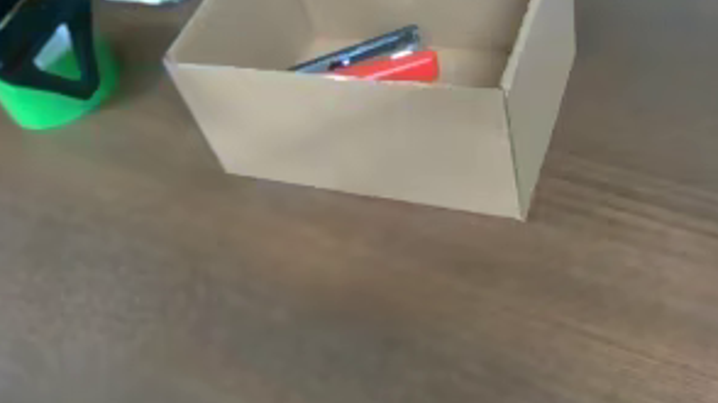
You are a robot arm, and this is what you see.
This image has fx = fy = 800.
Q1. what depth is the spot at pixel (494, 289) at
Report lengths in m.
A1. That's 0.41 metres.

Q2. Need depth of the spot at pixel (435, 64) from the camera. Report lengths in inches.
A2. Close to 20 inches.

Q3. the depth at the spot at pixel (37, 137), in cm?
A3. It's roughly 58 centimetres from the lens.

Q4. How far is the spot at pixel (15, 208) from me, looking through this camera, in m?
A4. The spot at pixel (15, 208) sits about 0.54 metres away.

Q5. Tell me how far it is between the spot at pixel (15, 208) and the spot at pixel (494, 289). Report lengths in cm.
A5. About 33 centimetres.

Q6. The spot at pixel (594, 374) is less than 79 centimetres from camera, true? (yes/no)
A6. Yes

